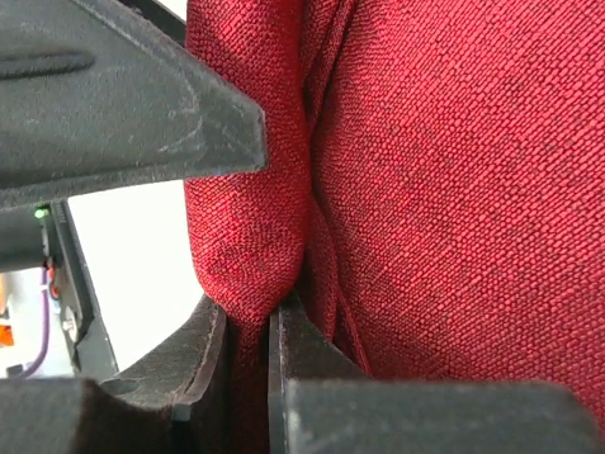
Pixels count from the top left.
Tell me the distance from the camera to point (83, 77). In cm, please.
=> 8.7 centimetres
Tell me the distance from the camera to point (269, 335). In cm, please.
=> 9.8 centimetres
Tell me the distance from the camera to point (3, 33). In cm, please.
=> 8.3 centimetres
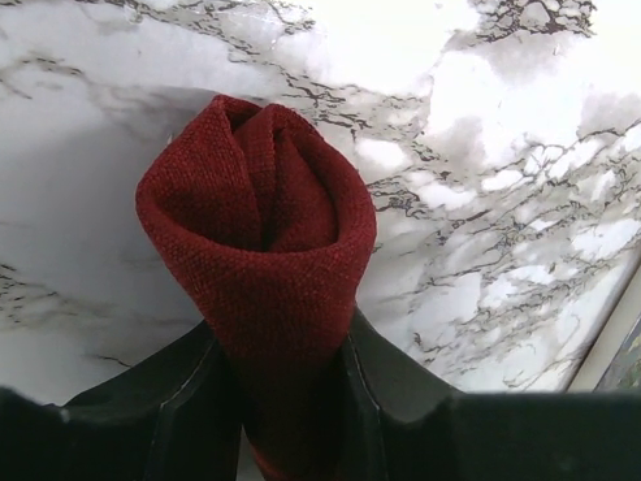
Tell me the distance from the camera to point (0, 87). In cm, please.
=> 9.3 centimetres
Tell me the distance from the camera to point (315, 440). In cm, please.
=> 12.6 centimetres
Tell me the distance from the camera to point (225, 200). In cm, please.
=> 10.4 centimetres
